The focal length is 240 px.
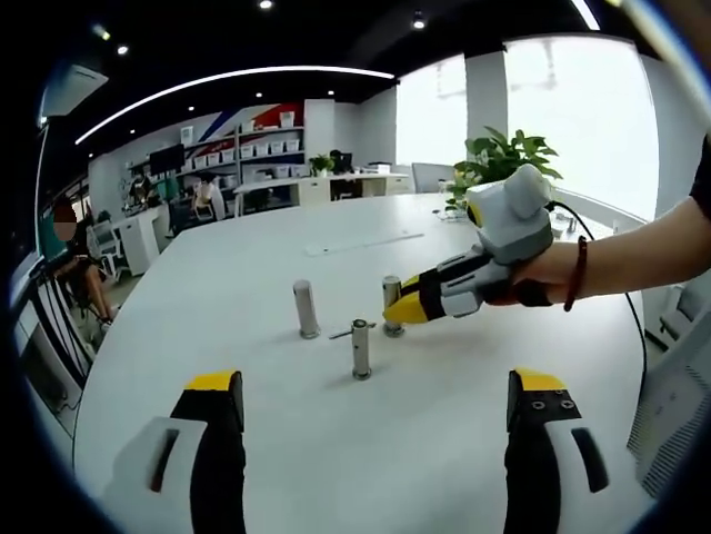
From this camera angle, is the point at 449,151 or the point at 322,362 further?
the point at 449,151

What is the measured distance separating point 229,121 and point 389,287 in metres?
5.868

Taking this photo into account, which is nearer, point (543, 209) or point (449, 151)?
point (543, 209)

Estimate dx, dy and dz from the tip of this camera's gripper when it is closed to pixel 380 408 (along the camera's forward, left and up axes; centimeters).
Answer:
(5.8, -0.6, -5.7)

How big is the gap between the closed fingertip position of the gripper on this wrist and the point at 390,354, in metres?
0.121

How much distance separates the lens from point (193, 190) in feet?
12.533

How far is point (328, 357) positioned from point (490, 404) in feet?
0.543

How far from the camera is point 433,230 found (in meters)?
0.628

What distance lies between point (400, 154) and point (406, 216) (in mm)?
3774

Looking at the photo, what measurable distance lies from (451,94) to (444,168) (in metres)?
1.994

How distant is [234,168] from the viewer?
4.087 meters

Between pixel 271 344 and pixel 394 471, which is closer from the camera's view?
pixel 394 471

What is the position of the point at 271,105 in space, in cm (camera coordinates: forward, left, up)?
(407.3, 224.2, 379.2)

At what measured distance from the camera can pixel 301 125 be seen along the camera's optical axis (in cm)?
446.5

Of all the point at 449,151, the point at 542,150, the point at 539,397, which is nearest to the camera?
the point at 539,397

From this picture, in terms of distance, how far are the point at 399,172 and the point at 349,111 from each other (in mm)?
2464

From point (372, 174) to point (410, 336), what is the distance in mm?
3507

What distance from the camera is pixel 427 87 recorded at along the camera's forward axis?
113.34 inches

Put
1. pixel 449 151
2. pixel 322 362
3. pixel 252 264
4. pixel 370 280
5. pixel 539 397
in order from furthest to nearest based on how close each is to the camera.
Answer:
pixel 449 151 → pixel 252 264 → pixel 370 280 → pixel 322 362 → pixel 539 397

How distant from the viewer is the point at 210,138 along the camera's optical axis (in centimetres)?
374.4

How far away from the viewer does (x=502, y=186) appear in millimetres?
163

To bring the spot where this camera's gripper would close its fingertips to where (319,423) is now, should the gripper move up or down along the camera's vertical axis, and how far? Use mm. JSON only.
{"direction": "down", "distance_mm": 65}

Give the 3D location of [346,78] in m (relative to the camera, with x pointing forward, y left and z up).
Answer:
(3.900, 0.516, 4.236)

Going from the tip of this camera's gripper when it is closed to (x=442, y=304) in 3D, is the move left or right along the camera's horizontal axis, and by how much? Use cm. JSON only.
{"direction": "right", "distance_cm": 6.2}

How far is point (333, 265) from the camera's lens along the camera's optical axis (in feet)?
1.406

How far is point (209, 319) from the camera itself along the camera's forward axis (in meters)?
0.272

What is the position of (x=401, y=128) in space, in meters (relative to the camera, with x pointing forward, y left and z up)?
(3.738, -0.590, 2.608)
